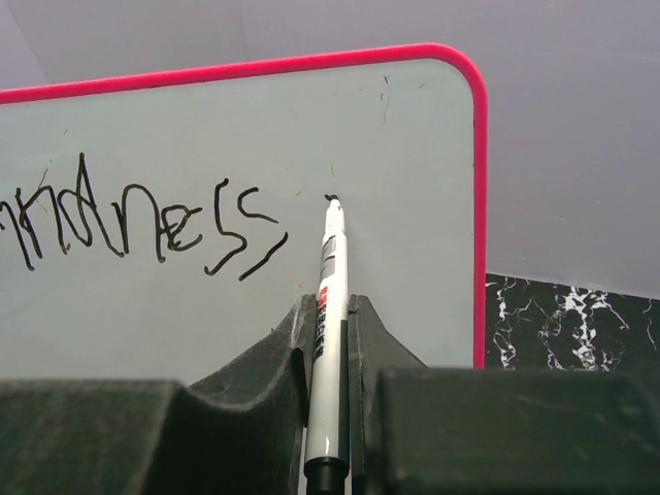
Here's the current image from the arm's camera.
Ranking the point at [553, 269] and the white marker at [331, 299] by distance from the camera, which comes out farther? The point at [553, 269].
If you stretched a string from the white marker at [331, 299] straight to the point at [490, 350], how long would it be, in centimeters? ~47.7 centimeters.
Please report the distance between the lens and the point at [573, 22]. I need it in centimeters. ~45.2 centimeters.
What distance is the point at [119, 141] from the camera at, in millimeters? ~212 millimeters.
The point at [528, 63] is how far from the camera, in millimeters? ~491 millimeters.
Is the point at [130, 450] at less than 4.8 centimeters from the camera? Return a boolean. True
